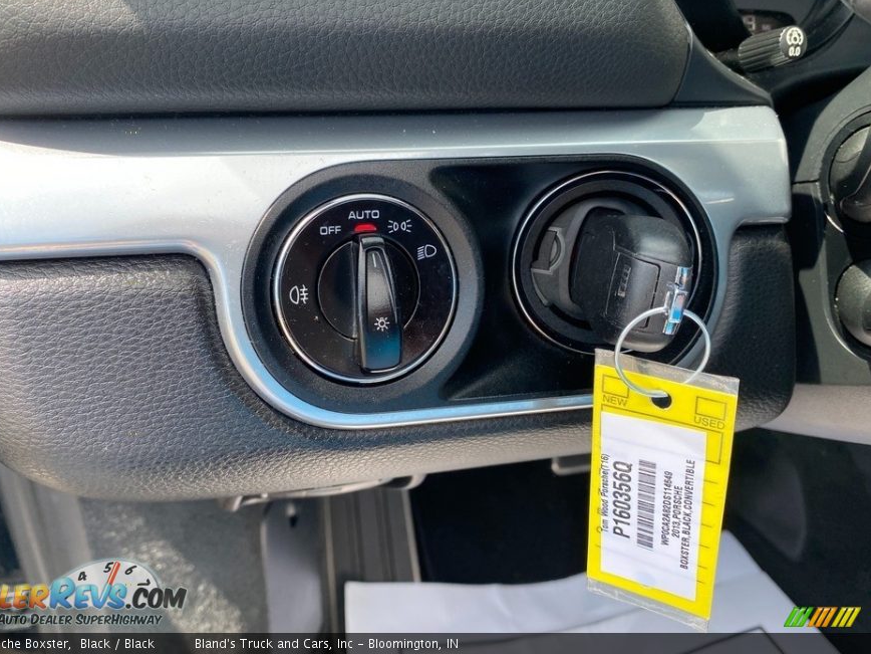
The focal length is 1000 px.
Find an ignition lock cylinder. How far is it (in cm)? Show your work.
Pixel: (606, 262)
Endpoints: (518, 300), (692, 222)
Size in the image = √((692 - 518)² + (300 - 222)²) = 191 px
True size ≈ 6.5 cm
Distance from the camera = focal length × true size / size in the image = 1000 × 6.5 / 191 = 34.0 cm
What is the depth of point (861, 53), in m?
0.376
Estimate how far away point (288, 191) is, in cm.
31.7
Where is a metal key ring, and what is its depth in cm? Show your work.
Pixel: (639, 321)
Endpoints: (614, 368), (708, 333)
Size in the image = √((708 - 614)² + (368 - 333)²) = 100 px
True size ≈ 3.0 cm
Distance from the camera = focal length × true size / size in the image = 1000 × 3.0 / 100 = 30.0 cm
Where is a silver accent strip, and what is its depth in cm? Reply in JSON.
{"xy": [275, 155], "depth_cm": 31.7}
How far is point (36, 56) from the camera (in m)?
0.291
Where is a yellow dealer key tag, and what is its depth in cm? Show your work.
Pixel: (659, 484)
Endpoints: (657, 611), (659, 364)
Size in the image = √((659 - 657)² + (611 - 364)²) = 247 px
True size ≈ 7.9 cm
Distance from the camera = focal length × true size / size in the image = 1000 × 7.9 / 247 = 32.0 cm
